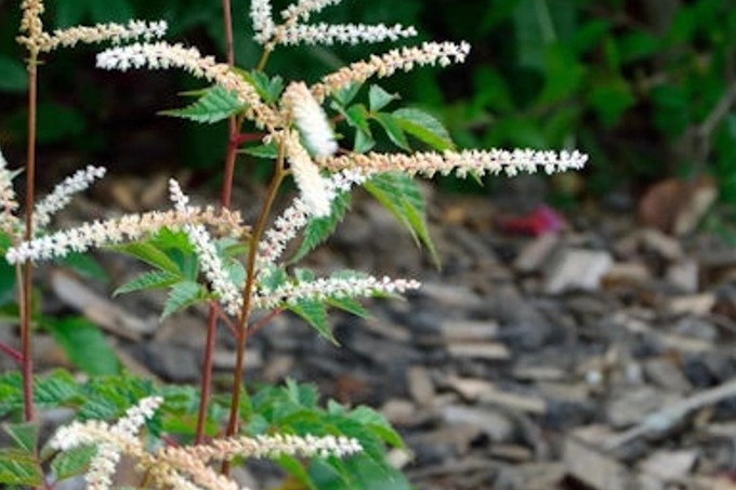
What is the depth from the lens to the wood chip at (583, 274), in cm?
368.4
